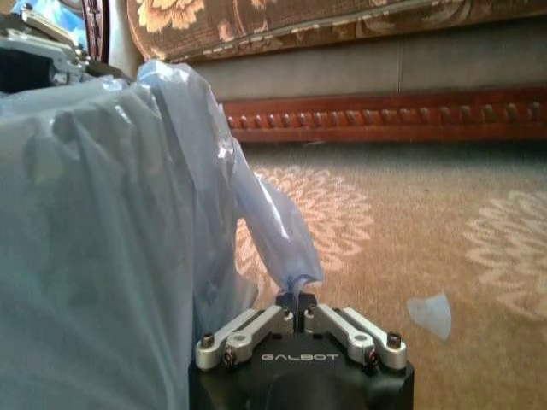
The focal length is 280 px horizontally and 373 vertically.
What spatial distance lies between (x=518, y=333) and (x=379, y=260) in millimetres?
184

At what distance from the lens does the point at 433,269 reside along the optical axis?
0.431m

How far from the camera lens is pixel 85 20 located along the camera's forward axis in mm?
775

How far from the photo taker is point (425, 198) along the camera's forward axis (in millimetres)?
586

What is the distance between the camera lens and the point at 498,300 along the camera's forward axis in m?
0.372

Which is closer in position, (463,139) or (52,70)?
(52,70)

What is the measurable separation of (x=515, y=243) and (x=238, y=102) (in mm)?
618

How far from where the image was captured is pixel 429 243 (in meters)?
0.479

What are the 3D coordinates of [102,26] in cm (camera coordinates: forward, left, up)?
(77.0, 49.0, 38.9)

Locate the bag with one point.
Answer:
(111, 223)

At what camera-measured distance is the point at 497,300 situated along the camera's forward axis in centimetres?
37.2

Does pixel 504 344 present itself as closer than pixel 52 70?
No

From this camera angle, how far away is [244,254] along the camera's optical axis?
1.695ft

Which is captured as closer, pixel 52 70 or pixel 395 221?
pixel 52 70

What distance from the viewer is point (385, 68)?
1.994 feet

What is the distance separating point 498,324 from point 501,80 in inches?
16.00

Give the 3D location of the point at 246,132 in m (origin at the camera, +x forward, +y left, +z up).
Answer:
(0.738, 0.081, 0.157)

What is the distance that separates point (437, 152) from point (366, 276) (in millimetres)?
464

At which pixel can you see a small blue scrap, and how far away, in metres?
(430, 312), 0.371 metres
